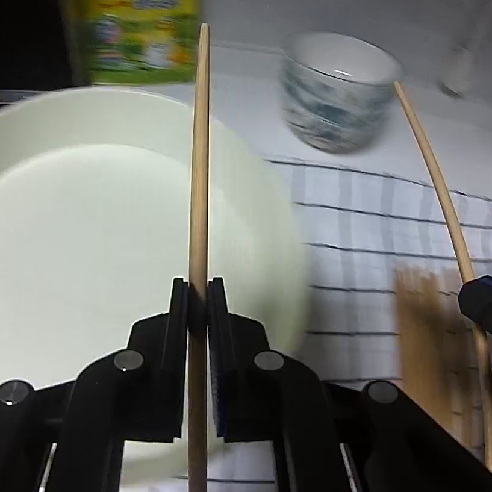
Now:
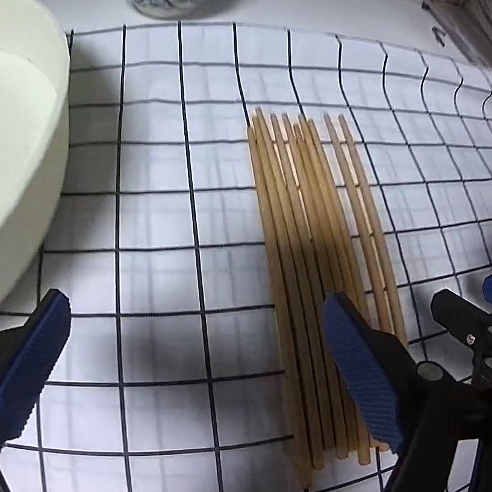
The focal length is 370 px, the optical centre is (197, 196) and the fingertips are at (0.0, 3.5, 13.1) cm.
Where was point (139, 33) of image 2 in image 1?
[311, 172]
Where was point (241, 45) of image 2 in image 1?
[388, 196]
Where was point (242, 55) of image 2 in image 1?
[389, 206]
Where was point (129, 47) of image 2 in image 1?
[303, 185]
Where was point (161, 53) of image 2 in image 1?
[329, 197]
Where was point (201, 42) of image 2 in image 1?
[360, 190]
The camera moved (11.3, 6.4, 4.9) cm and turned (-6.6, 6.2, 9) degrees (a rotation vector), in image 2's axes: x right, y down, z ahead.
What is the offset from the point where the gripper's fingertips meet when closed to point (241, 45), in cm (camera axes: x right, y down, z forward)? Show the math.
Same point in image 1: (388, 196)
Lens distortion: too large to triangulate
Depth by eye ≈ 29.6 cm
Right of the camera ≈ 3.7 cm
Down from the camera ≈ -12.9 cm
Offset = (right, down, depth) - fingertips = (3.7, -12.9, 29.6) - (0.0, 3.5, 13.1) = (3.7, -16.4, 16.5) cm
Is that point where the fingertips would close? no
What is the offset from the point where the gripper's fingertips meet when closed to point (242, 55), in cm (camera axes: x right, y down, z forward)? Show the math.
Same point in image 1: (389, 206)
Lens distortion: too large to triangulate
Depth by eye ≈ 29.8 cm
Right of the camera ≈ 3.8 cm
Down from the camera ≈ -12.1 cm
Offset = (right, down, depth) - fingertips = (3.8, -12.1, 29.8) - (0.0, 3.5, 13.1) = (3.8, -15.6, 16.7) cm
Is that point where the fingertips would close? no
